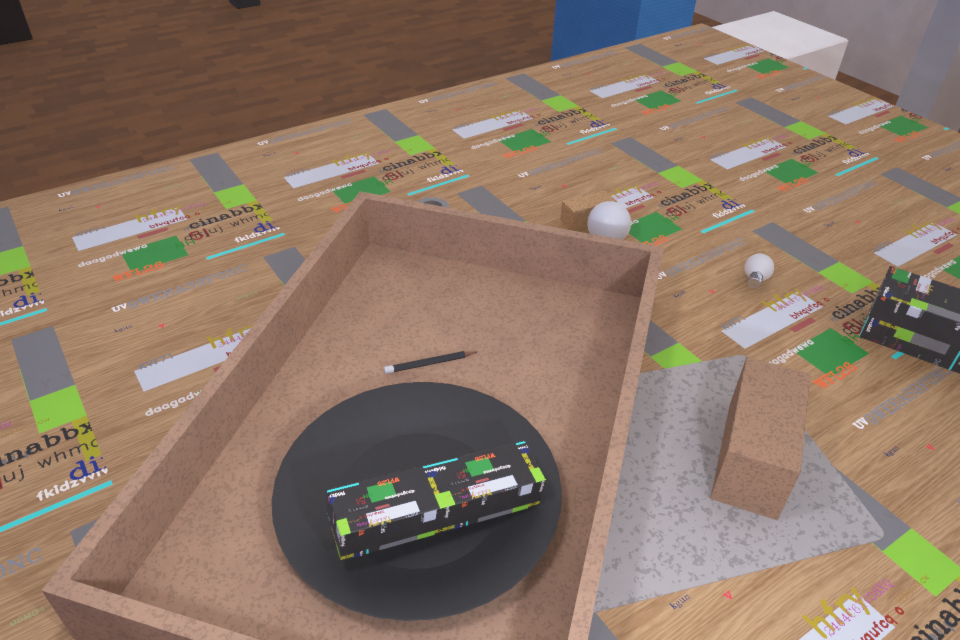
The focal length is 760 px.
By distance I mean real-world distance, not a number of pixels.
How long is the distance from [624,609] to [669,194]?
69.7 cm

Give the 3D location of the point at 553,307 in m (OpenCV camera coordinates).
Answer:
(0.092, -0.016, 0.952)

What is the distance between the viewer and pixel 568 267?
3.195ft

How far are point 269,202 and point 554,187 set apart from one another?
429mm

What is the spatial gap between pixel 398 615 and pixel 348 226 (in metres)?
0.505

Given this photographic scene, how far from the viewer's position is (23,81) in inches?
115.18

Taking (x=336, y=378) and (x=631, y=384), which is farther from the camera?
(x=336, y=378)

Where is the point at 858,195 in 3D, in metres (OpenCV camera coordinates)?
(0.585, -0.192, 1.180)

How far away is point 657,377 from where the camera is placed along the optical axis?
0.865m

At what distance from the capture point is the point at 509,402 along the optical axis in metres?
0.828

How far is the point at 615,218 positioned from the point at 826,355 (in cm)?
31.3

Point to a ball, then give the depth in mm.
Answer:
(609,220), 1021 mm

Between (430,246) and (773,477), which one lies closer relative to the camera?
(773,477)

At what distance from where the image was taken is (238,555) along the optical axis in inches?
26.75

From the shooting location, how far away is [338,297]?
95.6cm

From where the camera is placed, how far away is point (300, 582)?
66.1 cm

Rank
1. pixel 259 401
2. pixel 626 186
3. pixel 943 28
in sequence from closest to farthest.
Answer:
pixel 259 401
pixel 626 186
pixel 943 28

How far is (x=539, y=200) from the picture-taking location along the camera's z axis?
3.758 ft

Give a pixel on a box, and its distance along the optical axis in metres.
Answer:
(581, 209), 1.069 metres
